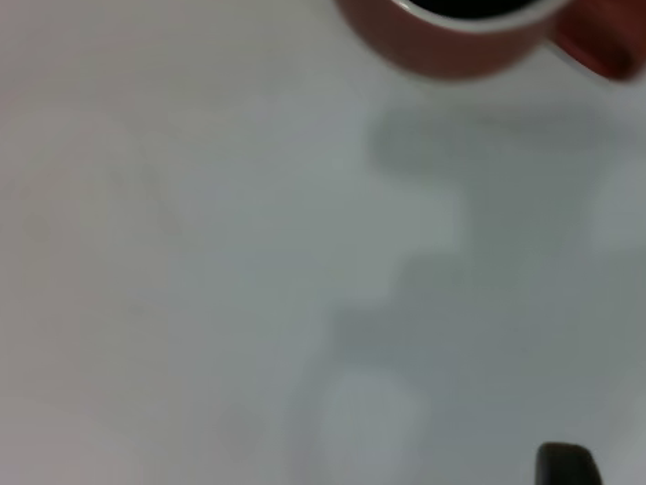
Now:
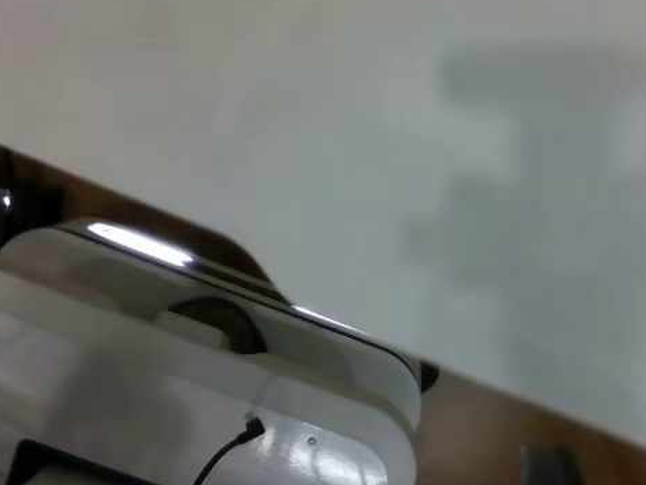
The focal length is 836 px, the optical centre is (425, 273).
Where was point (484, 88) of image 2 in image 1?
[198, 228]
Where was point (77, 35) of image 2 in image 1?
out of view
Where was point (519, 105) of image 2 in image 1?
[242, 261]
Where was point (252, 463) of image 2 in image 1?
out of view
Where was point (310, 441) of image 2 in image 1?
out of view
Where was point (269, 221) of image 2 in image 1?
out of view
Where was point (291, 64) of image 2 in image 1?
out of view
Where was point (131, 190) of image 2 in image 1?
out of view
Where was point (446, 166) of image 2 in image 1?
[124, 315]
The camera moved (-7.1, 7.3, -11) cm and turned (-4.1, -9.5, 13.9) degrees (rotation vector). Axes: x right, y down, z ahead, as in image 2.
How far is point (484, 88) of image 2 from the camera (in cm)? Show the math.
In image 1: (198, 228)
Lens distortion: small
Without the rotation = (198, 228) rotated by (4.1, 9.5, -13.9) degrees = (329, 209)
Parallax in x = 329 - 484 = -155 px
Pixels from centre = 329 - 425 = -96 px
Depth = (focal length * move right - pixels from centre * move ahead) / parallax = (836 * (-7.1) - (-96) * (-11)) / (-155) = (-5935.6 - 1056) / (-155) = -6991.6 / (-155) = 45.1 cm
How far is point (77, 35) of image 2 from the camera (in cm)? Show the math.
In image 1: out of view, so can't triangulate
Estimated depth ~ 45.3 cm
